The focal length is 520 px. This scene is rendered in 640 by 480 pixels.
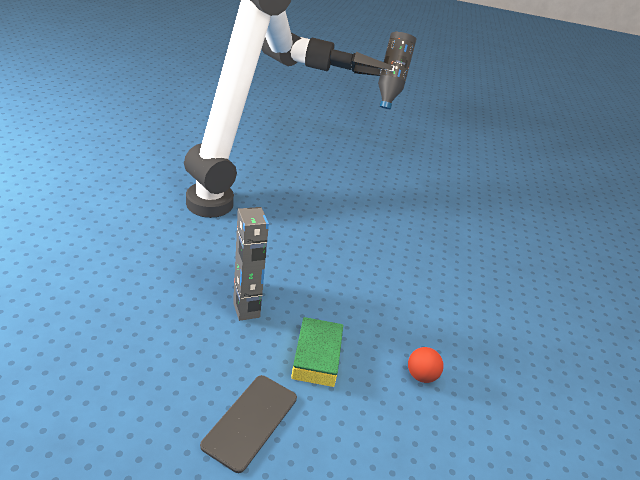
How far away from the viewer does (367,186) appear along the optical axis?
1339mm

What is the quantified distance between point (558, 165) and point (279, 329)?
44.20 inches

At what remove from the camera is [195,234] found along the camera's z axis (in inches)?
42.77

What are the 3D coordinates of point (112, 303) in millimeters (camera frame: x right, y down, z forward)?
(-358, 110, 902)

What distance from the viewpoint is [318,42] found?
1.316 metres

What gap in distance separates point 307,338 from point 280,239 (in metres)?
0.313

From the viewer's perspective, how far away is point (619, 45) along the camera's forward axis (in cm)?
301.2

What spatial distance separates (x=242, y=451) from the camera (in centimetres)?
70.9

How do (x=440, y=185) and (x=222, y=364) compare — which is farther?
(x=440, y=185)

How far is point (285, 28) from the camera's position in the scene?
1162mm

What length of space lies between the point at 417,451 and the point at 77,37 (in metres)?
1.878

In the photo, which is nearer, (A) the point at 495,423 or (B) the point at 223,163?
(A) the point at 495,423

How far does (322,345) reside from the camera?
2.768 feet

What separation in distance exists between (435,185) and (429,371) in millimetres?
684

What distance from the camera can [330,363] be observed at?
2.678ft

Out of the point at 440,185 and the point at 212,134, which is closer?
the point at 212,134

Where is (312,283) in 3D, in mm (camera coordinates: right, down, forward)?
(-15, 84, 1014)
